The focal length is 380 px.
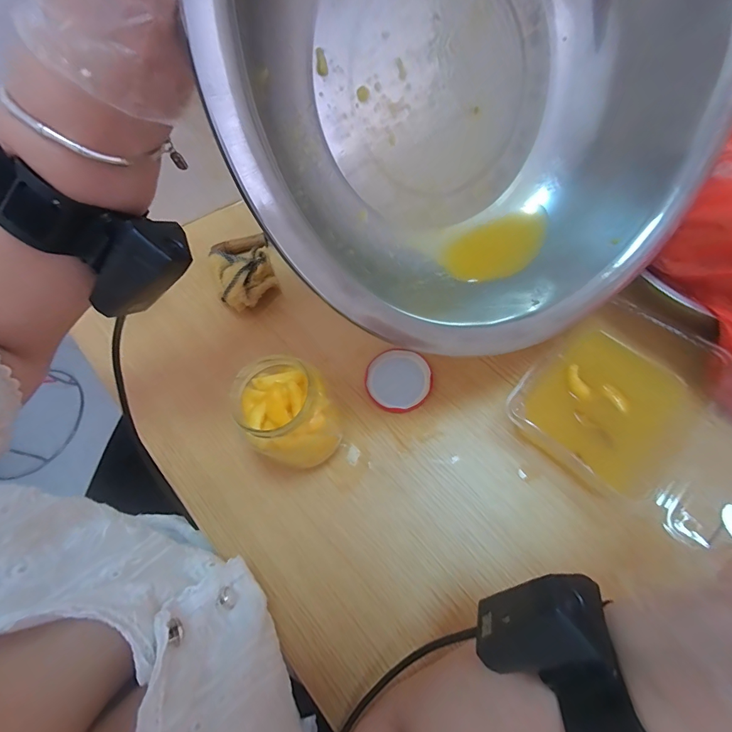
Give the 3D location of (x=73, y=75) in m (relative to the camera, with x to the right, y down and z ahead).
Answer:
(-0.121, -0.120, 0.156)

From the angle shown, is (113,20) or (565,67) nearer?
(113,20)

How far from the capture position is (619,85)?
0.321 metres

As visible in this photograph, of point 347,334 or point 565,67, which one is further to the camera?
point 347,334

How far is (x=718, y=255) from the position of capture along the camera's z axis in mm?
323

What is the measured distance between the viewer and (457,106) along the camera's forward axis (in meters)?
0.326

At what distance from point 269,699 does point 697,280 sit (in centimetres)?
46.8

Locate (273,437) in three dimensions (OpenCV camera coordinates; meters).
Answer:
(-0.071, 0.055, 0.289)

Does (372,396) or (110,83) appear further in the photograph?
(372,396)

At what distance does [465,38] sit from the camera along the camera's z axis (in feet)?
1.007

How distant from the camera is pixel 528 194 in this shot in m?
0.369

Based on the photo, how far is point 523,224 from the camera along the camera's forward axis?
0.372 meters

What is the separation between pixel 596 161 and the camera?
34.0 cm

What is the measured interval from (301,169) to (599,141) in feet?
0.881

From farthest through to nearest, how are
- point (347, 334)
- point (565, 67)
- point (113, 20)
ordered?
point (347, 334), point (565, 67), point (113, 20)

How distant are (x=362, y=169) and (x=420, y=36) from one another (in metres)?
0.104

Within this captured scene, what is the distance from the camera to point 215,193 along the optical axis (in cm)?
53.3

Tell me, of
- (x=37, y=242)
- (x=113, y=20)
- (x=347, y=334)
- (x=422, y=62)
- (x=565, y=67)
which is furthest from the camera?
(x=347, y=334)

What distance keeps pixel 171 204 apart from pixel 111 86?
40.5 centimetres

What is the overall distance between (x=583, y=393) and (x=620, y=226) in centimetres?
15.6

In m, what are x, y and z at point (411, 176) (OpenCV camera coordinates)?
(0.041, -0.172, 0.341)

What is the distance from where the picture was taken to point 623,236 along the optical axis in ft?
1.083

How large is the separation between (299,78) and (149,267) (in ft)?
0.578
